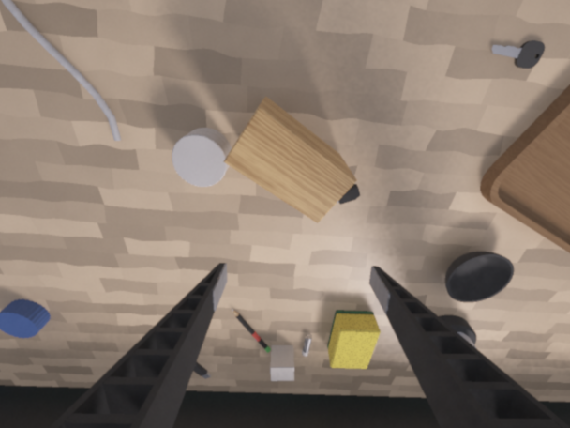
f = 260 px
**Is the cylinder @ (202,157) further back in the scene than pixel (98,171)? Write 1 for yes and 0 for no.**
0

**Let me know the depth of the sponge @ (352,339). Measure in cm. Leave out the unit.**
35.6

**Please report the distance between the lens and pixel (170,163). Measure in cm. Leave out the unit.**
26.9

**Distance of the pencil @ (251,331) from the lens? Measure in cm. Leave out the unit.**
39.0

